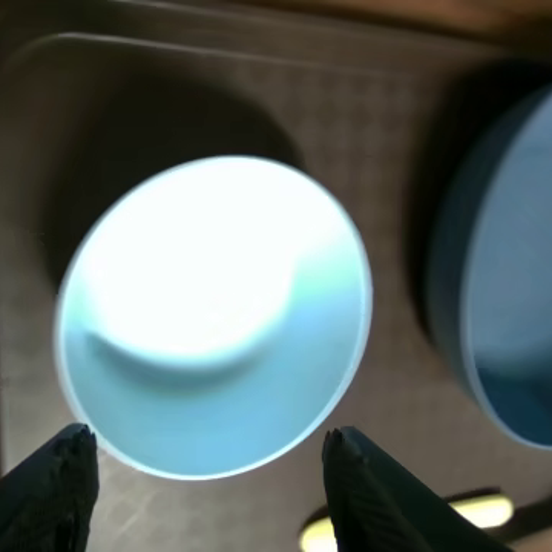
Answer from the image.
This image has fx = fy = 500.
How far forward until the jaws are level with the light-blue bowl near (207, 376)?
0.11 metres
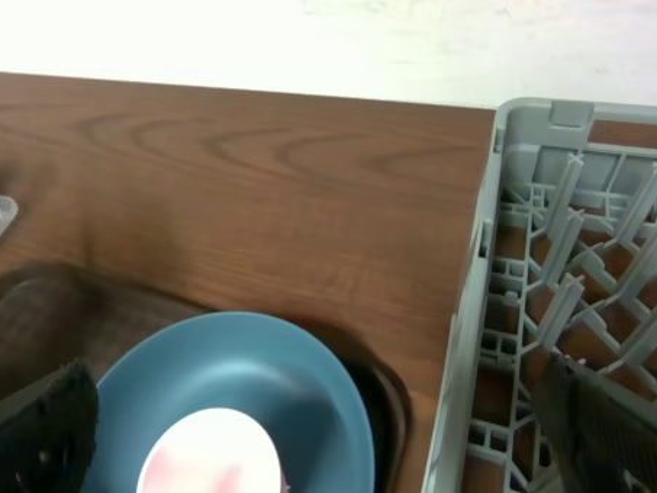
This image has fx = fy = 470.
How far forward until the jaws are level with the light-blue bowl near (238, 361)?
0.21 metres
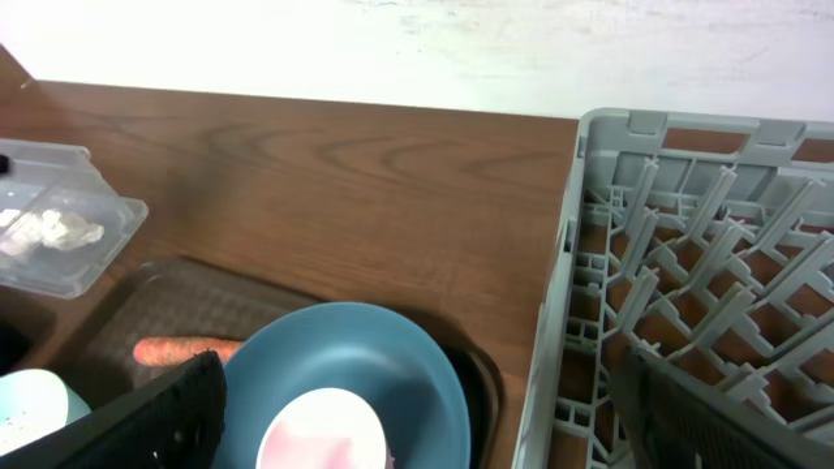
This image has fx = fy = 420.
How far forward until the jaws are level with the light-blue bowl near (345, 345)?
0.21 metres
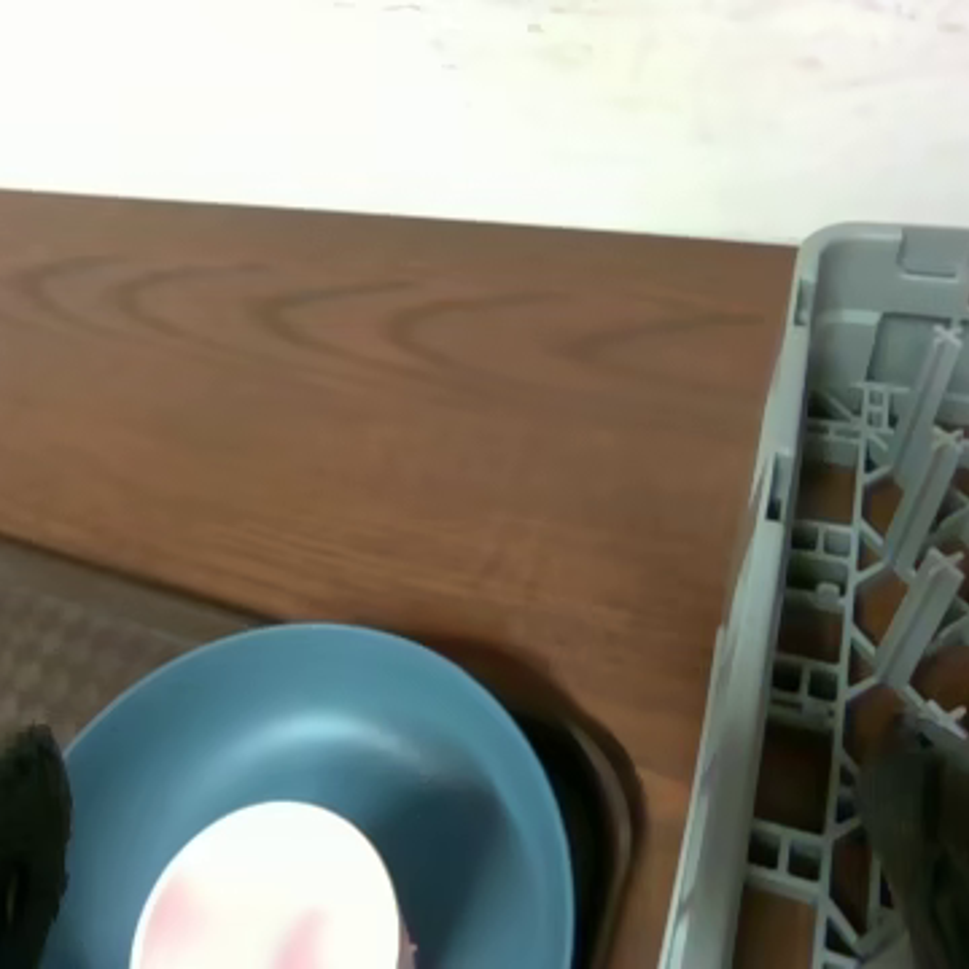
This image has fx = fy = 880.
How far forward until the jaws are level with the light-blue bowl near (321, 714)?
0.21 metres
